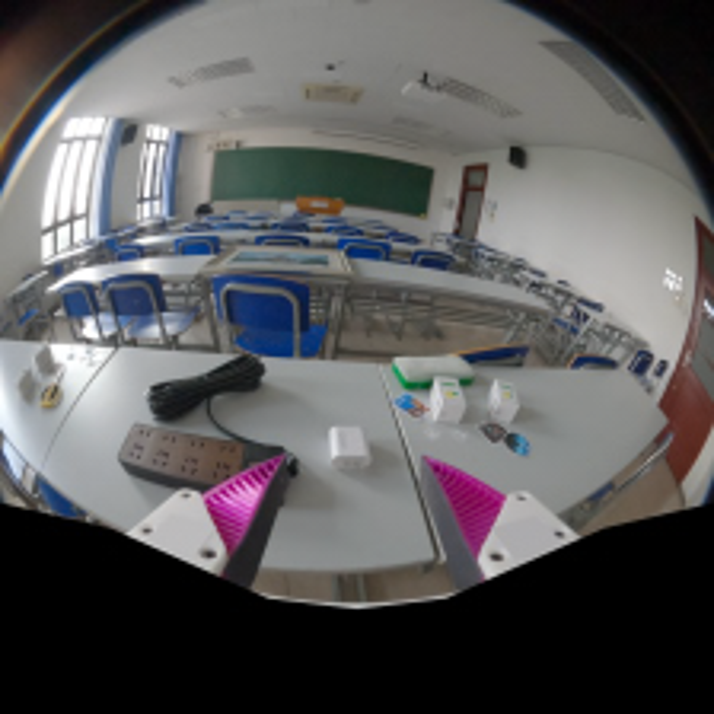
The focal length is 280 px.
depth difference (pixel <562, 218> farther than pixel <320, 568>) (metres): 2.8
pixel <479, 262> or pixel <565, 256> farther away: pixel <479, 262>
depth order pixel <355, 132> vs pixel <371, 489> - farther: pixel <355, 132>
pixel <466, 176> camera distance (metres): 5.5
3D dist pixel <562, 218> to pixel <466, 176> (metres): 3.5
